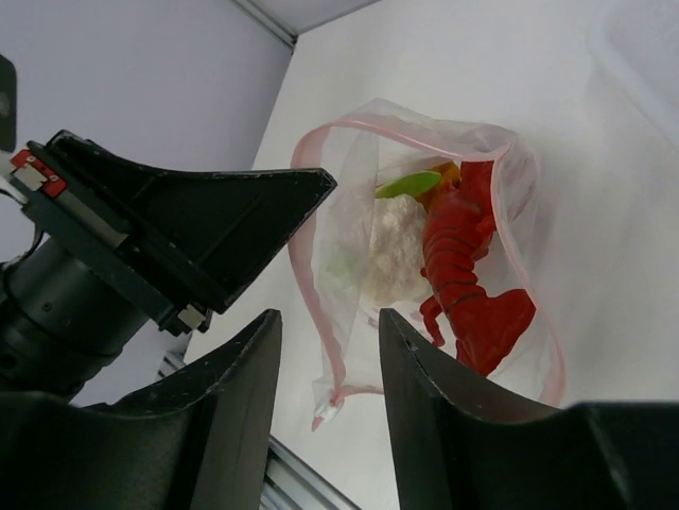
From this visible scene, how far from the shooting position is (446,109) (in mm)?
518

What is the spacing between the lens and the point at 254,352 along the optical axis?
0.329 feet

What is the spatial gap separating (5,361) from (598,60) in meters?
0.392

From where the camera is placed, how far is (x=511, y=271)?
39.6 centimetres

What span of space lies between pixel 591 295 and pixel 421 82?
14.34 inches

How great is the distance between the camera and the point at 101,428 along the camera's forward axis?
4.2cm

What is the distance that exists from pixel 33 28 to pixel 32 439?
2.746 ft

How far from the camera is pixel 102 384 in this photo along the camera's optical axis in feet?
2.555

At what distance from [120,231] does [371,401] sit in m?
0.366

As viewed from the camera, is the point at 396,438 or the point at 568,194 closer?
the point at 396,438

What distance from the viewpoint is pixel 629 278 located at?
32.7cm

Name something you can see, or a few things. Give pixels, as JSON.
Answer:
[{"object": "bag", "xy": [345, 244]}, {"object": "lobster", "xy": [466, 276]}]

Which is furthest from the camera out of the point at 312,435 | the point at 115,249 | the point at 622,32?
the point at 312,435

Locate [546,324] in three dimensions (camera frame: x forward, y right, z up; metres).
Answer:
(0.360, 0.181, -0.057)

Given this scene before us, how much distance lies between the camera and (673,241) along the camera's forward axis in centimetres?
31.5

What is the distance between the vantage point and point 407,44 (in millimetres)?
611

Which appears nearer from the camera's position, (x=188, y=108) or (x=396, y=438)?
(x=396, y=438)

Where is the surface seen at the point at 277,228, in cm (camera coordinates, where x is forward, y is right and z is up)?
(20.0, -3.0, 1.4)
